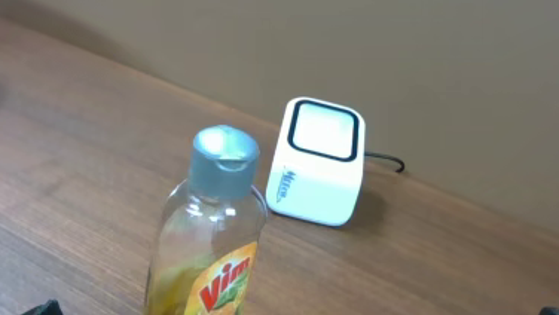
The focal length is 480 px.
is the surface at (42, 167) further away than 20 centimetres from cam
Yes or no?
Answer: Yes.
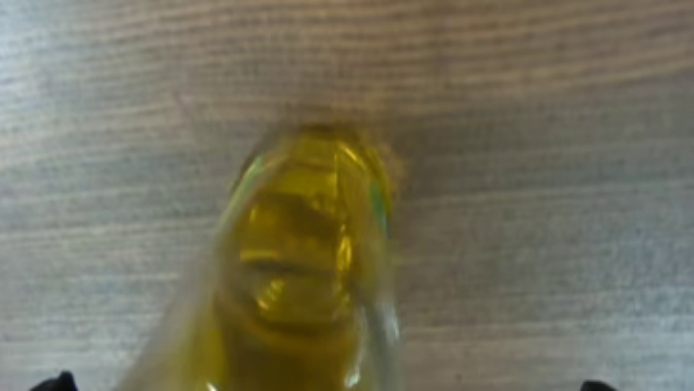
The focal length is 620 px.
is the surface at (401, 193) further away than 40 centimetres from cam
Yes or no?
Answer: No.
